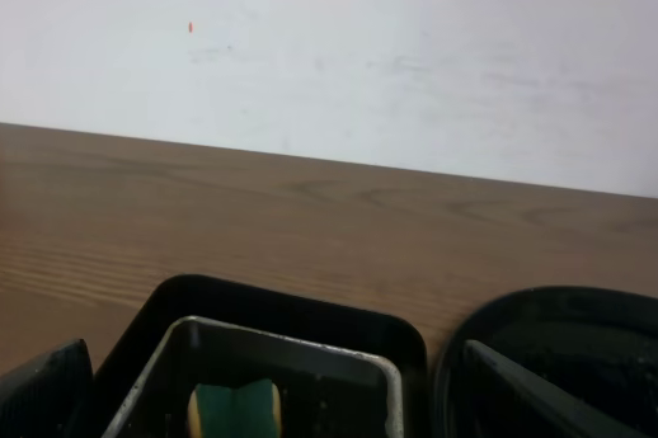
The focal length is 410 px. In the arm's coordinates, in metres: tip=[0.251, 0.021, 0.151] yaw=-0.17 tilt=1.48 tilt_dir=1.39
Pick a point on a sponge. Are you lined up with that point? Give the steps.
Sponge: at (234, 414)
Spot straight below the gripper: below the image
Gap right in the image ≈ -0.010 m
Gap up in the image ≈ 0.074 m
Image right, in the arm's axes = (cos(yaw), sin(yaw)) = (cos(-0.17), sin(-0.17)) = (0.986, -0.169)
Image up, in the arm's axes = (-sin(yaw), cos(yaw)) = (0.169, 0.986)
Move = gap right * image right + gap up * image up = -0.010 * (0.986, -0.169) + 0.074 * (0.169, 0.986) = (0.003, 0.075) m
Target = tip + move = (0.251, 0.021) + (0.003, 0.075) = (0.254, 0.096) m
Distance to move = sqrt(0.003^2 + 0.075^2) = 0.075 m
Lined up (within 0.02 m)? 0.075 >= 0.02, so no
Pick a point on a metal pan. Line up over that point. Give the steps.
Metal pan: at (338, 382)
Spot straight below the gripper: below the image
Gap right in the image ≈ 0.060 m
Gap up in the image ≈ 0.120 m
Image right, in the arm's axes = (cos(yaw), sin(yaw)) = (cos(-0.17), sin(-0.17)) = (0.986, -0.169)
Image up, in the arm's axes = (-sin(yaw), cos(yaw)) = (0.169, 0.986)
Move = gap right * image right + gap up * image up = 0.060 * (0.986, -0.169) + 0.120 * (0.169, 0.986) = (0.079, 0.108) m
Target = tip + move = (0.251, 0.021) + (0.079, 0.108) = (0.330, 0.129) m
Distance to move = sqrt(0.079^2 + 0.108^2) = 0.134 m
Lined up to begin with (within 0.02 m)? 0.134 >= 0.02, so no
